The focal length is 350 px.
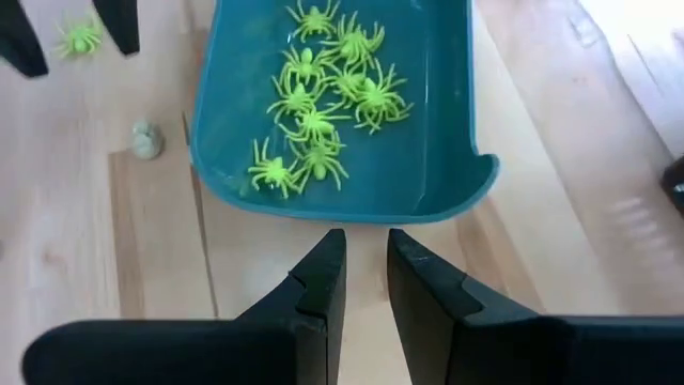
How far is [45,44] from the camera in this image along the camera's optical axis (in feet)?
0.683

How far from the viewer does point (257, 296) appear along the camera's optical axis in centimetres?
16.1

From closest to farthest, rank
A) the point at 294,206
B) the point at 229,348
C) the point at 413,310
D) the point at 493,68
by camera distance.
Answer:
the point at 229,348 → the point at 413,310 → the point at 294,206 → the point at 493,68

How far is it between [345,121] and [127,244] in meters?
0.124

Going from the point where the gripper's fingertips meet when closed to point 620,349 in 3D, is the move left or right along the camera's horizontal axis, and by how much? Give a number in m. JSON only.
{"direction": "right", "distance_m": 0.019}

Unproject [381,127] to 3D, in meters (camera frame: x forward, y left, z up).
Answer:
(0.172, -0.020, 0.030)

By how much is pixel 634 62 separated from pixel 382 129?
14.1 centimetres

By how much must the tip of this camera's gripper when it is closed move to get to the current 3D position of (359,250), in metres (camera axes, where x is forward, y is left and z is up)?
(0.055, 0.001, -0.010)

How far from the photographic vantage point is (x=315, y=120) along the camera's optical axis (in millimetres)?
172

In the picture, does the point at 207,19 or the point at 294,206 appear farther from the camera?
the point at 207,19

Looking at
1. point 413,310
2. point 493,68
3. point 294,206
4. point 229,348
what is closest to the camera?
point 229,348

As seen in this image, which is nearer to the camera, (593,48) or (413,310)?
(413,310)

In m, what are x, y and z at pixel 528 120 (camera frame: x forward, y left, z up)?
(0.177, -0.097, 0.035)

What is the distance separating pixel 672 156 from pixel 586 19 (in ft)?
0.281

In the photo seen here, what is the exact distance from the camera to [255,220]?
171mm

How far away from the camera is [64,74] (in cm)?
20.1

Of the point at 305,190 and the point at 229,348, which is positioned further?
the point at 305,190

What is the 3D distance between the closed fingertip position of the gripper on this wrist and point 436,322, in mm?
43

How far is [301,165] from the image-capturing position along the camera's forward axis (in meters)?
0.169

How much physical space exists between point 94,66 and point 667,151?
1.017 ft

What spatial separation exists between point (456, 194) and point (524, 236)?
0.046 metres

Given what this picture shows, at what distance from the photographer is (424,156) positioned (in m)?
0.168

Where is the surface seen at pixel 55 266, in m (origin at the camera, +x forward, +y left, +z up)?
(0.170, 0.141, -0.038)

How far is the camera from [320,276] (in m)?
0.074

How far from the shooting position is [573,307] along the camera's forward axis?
0.498ft

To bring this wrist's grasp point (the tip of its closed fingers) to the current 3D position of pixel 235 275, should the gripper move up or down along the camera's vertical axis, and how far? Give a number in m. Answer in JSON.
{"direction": "down", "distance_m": 0.022}

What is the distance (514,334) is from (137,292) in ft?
0.564
